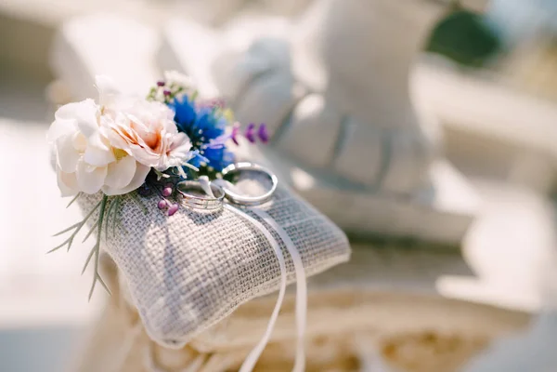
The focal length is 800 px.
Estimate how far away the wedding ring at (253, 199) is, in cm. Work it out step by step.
Endpoints: (222, 186), (277, 186)
Real size ≈ 2.1 cm
Apparent size = 277 - 222 = 55 px
Distance = focal length * real size / apparent size = 800 * 2.1 / 55 = 30.5 cm
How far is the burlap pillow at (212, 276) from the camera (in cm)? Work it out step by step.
Endpoints: (144, 326), (339, 228)
Real size ≈ 7.5 cm
Apparent size = sqrt((339 - 144)^2 + (326 - 228)^2) = 218 px
Distance = focal length * real size / apparent size = 800 * 7.5 / 218 = 27.5 cm
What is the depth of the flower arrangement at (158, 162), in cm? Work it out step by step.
Endpoints: (57, 234), (239, 134)
Real size ≈ 7.3 cm
Apparent size = sqrt((239 - 57)^2 + (234 - 134)^2) = 208 px
Distance = focal length * real size / apparent size = 800 * 7.3 / 208 = 28.1 cm
